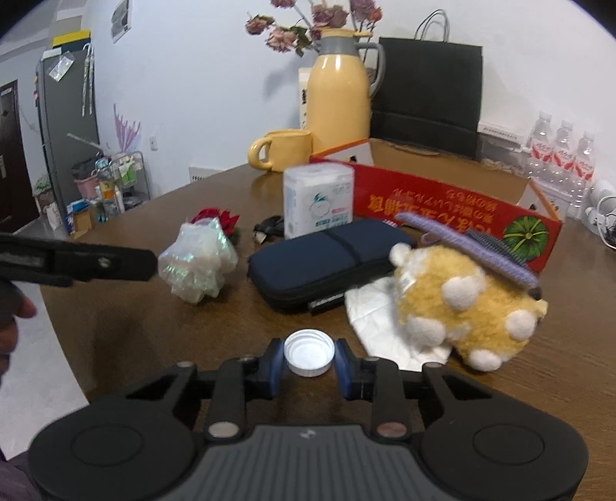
Input: Length of the straight line joining the surface at (308, 390) and the surface at (363, 283) in inches?
Output: 3.9 in
Input: what is distance of the surface at (442, 298) to the camera
In inches, please.
Output: 5.5 in
Input: Tell me if the surface at (317, 118) is nearer to the camera than 9 in. (Y/N)
Output: N
Input: Estimate depth: the surface at (268, 196). In inches, please.
Output: 16.9 in
Input: Say the depth of the surface at (314, 222). In inches, please.
Output: 10.3 in
Input: The surface at (381, 290) closer than 20 in to the lens? (Y/N)
Output: Y
Input: What depth would a depth sensor at the camera report for the surface at (308, 390) in inches?
Output: 6.4 in
